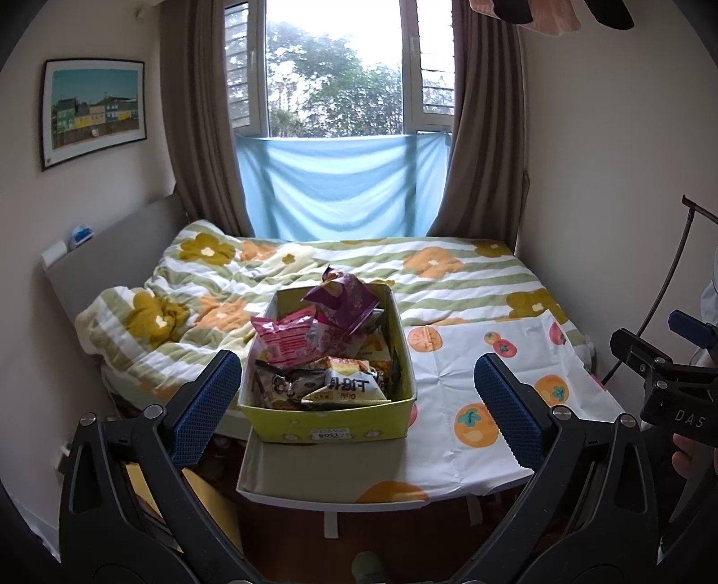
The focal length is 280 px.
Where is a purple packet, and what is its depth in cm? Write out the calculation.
Location: (342, 297)
Edge pixels: (322, 281), (366, 319)
Span in pixels = √((366 − 322)² + (319 − 281)²) = 58 px
Real span ≈ 10.7 cm
Distance from the camera = focal length × real span / span in pixels = 280 × 10.7 / 58 = 51.7 cm
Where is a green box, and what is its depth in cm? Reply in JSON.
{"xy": [387, 420], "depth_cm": 34.8}
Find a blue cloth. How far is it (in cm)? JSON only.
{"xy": [370, 187], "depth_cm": 160.5}
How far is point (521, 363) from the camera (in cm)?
53.0
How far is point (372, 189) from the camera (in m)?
1.610
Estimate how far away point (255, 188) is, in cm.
156.8
